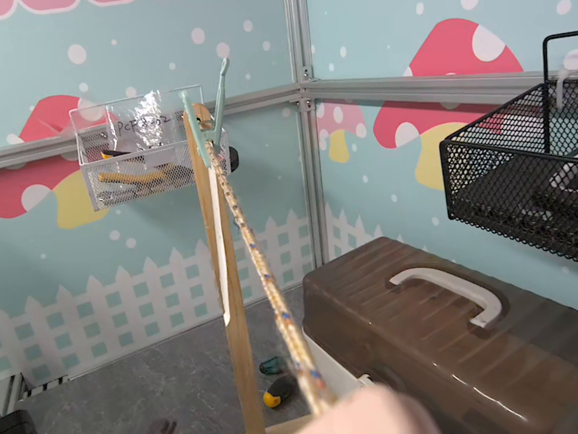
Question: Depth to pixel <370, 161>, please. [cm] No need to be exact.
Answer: 79 cm

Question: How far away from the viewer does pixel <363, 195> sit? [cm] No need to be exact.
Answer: 84 cm

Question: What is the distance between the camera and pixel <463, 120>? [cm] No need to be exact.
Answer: 60 cm

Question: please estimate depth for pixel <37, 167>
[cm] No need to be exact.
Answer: 68 cm

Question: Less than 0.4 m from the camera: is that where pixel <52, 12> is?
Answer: no

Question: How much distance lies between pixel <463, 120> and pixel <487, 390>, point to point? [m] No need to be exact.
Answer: 0.37 m

